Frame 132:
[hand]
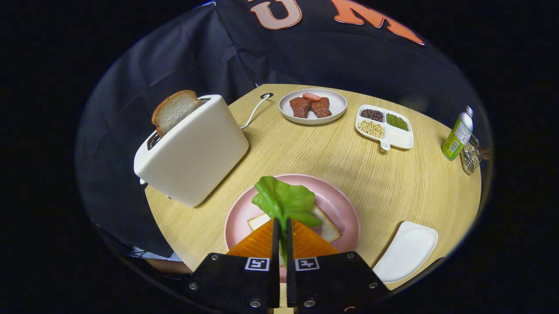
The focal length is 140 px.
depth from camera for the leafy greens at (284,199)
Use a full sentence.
The camera sees the leafy greens at (284,199) at a depth of 0.16 metres.

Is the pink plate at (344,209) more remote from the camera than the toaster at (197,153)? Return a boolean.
False

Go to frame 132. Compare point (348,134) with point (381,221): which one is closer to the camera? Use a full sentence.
Of point (381,221) and point (348,134), the one nearer the lens is point (381,221).

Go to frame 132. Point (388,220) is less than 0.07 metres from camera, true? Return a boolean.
False

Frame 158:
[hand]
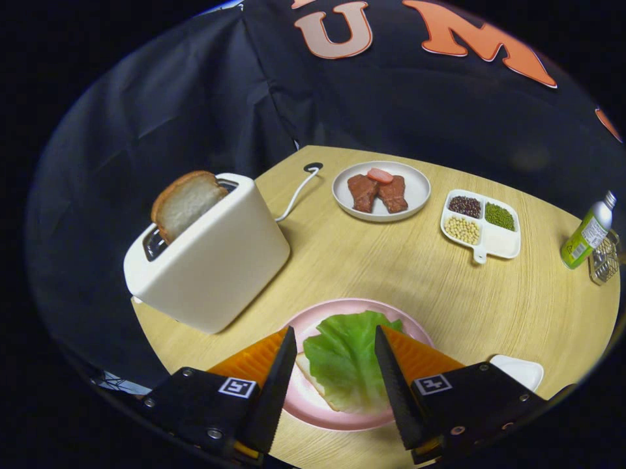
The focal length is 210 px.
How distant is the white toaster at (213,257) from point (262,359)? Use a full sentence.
Point (262,359) and the white toaster at (213,257) are 0.16 metres apart.

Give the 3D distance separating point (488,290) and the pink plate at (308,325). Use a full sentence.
A string stretched from point (488,290) to the pink plate at (308,325) would measure 0.26 metres.

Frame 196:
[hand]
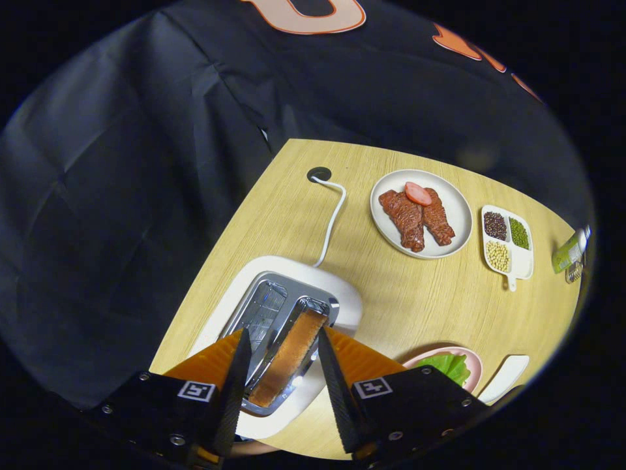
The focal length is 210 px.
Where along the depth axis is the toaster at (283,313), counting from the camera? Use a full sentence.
Relative to the camera, the toaster at (283,313) sits at a depth of 0.17 metres.

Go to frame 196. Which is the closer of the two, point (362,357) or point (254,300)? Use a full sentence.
Between point (362,357) and point (254,300), the one closer to the camera is point (362,357).

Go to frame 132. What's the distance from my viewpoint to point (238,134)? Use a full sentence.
In camera coordinates, point (238,134) has a depth of 0.28 metres.

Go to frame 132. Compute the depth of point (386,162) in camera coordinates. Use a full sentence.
The image puts point (386,162) at a depth of 0.24 metres.

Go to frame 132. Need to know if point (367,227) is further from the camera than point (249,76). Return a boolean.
False

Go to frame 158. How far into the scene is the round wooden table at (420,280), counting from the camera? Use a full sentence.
The distance from the camera to the round wooden table at (420,280) is 0.27 metres.

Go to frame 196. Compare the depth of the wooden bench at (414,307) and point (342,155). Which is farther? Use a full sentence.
Between point (342,155) and the wooden bench at (414,307), the one that lies farther from the camera is point (342,155).

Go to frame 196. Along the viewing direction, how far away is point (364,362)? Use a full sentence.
Relative to the camera, point (364,362) sits at a depth of 0.09 metres.

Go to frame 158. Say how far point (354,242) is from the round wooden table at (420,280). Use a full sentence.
The distance of point (354,242) from the round wooden table at (420,280) is about 0.13 metres.

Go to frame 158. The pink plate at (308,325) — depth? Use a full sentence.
The depth of the pink plate at (308,325) is 0.25 metres.

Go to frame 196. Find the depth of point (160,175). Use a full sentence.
Point (160,175) is at a depth of 0.53 metres.

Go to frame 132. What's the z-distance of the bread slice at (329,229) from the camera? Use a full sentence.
The bread slice at (329,229) is at a depth of 0.17 metres.

